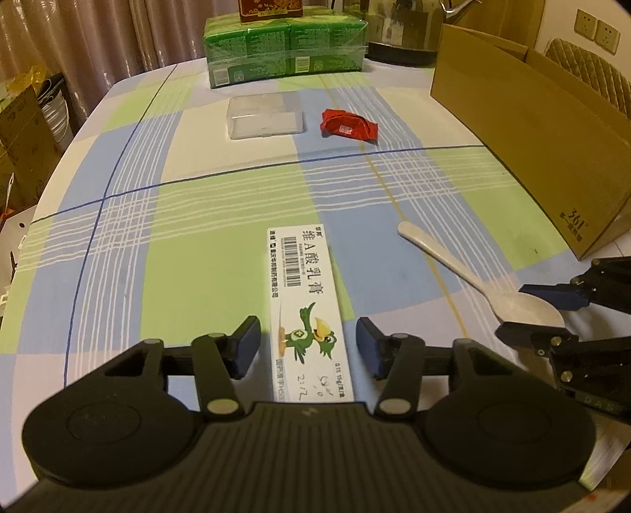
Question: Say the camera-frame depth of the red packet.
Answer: 30.3 cm

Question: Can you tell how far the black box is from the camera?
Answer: black box not visible

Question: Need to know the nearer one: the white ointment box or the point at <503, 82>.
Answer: the white ointment box

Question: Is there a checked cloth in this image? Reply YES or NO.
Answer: YES

